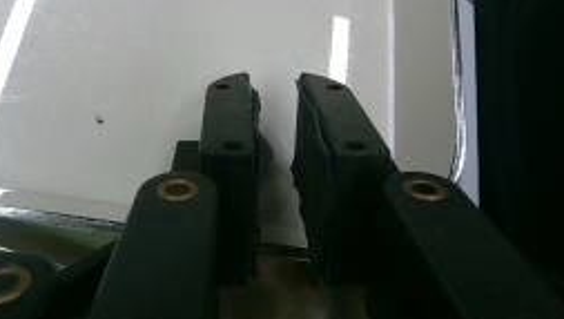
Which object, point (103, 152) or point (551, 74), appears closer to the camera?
point (103, 152)

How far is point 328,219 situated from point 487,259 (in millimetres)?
29

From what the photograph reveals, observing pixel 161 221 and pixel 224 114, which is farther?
pixel 224 114

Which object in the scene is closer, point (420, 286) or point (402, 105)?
point (420, 286)

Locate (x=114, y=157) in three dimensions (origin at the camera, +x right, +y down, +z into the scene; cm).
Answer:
(-4.5, -0.1, 12.7)

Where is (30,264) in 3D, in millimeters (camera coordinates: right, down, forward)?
(-34, 14, 62)

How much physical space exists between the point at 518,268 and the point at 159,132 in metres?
0.095

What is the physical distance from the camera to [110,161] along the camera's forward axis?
126 millimetres

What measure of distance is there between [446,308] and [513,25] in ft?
0.781

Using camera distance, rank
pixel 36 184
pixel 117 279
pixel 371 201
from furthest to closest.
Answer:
pixel 36 184 → pixel 371 201 → pixel 117 279

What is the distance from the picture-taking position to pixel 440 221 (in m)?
0.072

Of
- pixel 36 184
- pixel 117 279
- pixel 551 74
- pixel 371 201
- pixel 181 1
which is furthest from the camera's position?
pixel 551 74

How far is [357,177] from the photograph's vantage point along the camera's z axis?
0.279 feet

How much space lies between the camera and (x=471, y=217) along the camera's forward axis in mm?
74

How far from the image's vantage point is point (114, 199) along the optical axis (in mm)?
124

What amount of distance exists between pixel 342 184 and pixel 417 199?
0.013 meters

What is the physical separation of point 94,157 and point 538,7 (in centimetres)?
23.9

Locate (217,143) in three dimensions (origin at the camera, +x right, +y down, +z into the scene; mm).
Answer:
(-12, -3, 86)

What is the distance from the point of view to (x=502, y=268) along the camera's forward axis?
6.4 centimetres

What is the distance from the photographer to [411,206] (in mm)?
76

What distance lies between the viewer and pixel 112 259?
0.061 metres

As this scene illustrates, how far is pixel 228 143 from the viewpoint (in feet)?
0.286

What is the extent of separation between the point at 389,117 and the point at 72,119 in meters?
0.089
